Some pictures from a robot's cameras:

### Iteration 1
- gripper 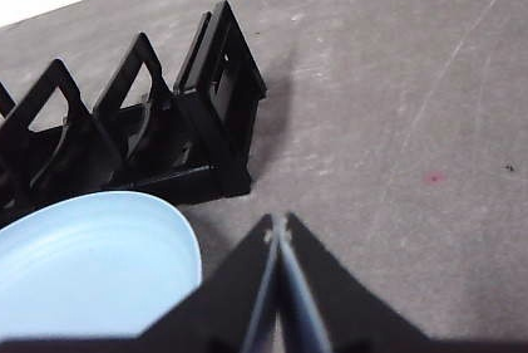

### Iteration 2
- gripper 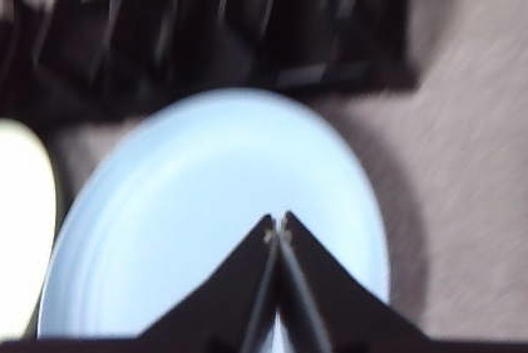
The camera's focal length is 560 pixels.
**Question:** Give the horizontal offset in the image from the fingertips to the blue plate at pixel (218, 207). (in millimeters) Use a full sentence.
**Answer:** Lining my fingers up with the blue plate at pixel (218, 207) takes a sideways move of 32 millimeters to the left.

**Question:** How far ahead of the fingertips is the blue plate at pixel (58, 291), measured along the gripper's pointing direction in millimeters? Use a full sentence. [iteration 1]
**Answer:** Moving straight along its axis, the tool tip reaches the level of the blue plate at pixel (58, 291) after 149 millimeters.

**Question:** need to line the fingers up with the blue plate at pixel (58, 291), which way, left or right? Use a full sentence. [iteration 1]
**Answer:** With the gripper as reference, the blue plate at pixel (58, 291) sits to the left.

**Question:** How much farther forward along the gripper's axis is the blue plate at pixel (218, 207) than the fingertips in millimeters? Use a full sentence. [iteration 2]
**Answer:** The axial distance from the jaws to the blue plate at pixel (218, 207) is 152 millimeters.

